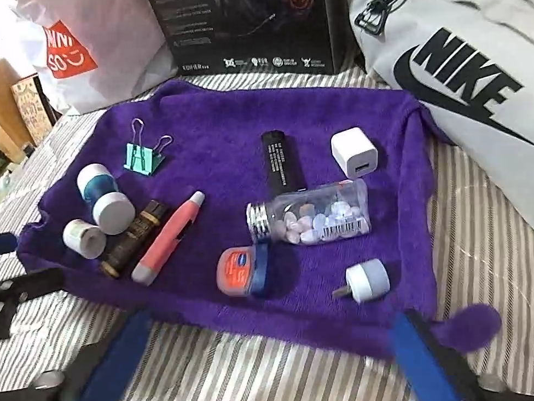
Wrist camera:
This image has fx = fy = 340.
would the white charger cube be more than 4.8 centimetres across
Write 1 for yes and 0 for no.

0

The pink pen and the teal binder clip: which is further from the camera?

the teal binder clip

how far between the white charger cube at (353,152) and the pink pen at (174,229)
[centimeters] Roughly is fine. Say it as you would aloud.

fifteen centimetres

